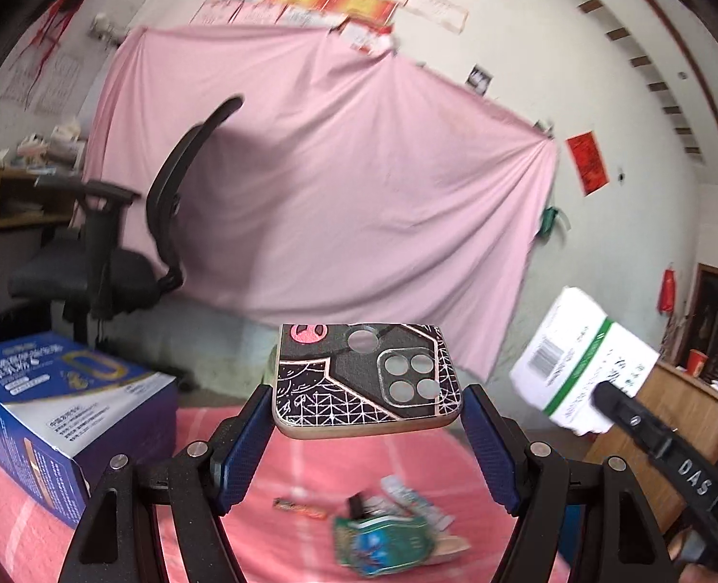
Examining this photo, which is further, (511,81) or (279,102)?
(511,81)

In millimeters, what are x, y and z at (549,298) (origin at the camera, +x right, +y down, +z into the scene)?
(924, 21, 1228)

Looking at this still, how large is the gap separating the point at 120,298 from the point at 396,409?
63.7 centimetres

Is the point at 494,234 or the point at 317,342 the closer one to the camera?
the point at 317,342

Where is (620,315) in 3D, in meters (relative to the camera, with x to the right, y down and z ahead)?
(1.750, 0.119, 1.400)

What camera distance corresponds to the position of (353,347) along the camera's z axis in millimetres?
116

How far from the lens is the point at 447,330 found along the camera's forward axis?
3.640 feet

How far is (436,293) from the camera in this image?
3.442 ft

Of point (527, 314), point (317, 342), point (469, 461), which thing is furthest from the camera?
point (527, 314)

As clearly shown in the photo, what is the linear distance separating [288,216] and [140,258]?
49.7 centimetres

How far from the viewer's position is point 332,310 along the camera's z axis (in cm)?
100.3

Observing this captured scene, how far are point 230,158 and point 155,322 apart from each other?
2.154 feet

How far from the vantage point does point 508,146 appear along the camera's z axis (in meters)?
1.000

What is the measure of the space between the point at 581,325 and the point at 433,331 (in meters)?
0.099

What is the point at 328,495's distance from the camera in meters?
0.205

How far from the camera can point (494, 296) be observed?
3.628 ft

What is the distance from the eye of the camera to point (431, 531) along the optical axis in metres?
0.170

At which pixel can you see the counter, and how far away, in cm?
(317, 468), 23.3 cm
